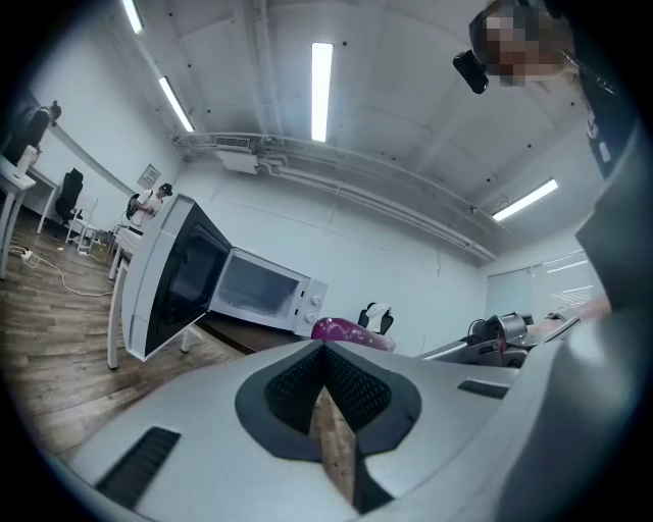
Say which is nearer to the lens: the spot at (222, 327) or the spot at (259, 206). Pretty sure it's the spot at (222, 327).
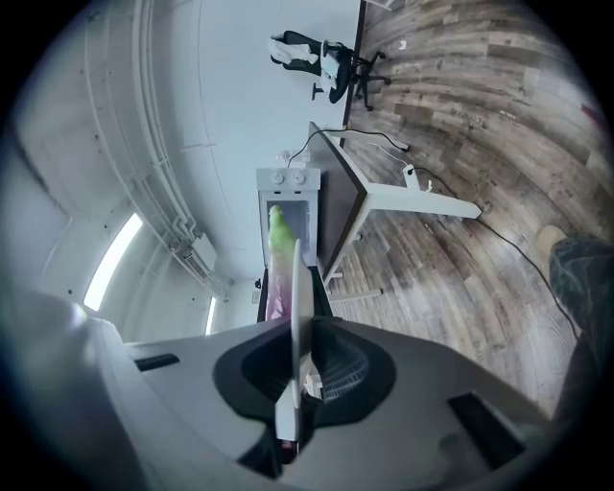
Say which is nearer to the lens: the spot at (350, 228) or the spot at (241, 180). Pretty sure it's the spot at (350, 228).
